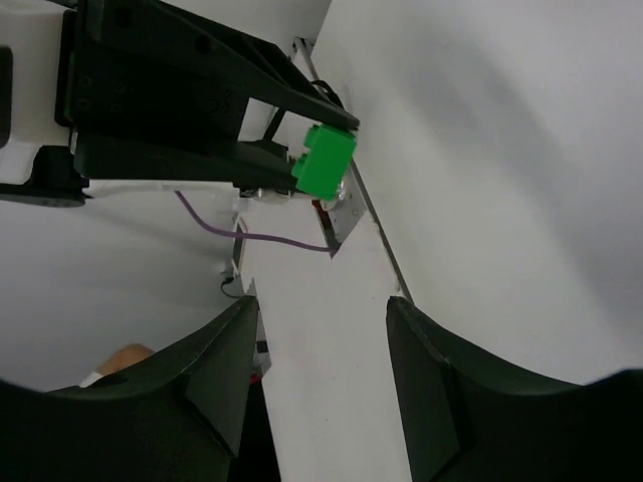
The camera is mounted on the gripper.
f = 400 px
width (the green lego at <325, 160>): 2.1 centimeters
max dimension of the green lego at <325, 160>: 3.4 centimeters
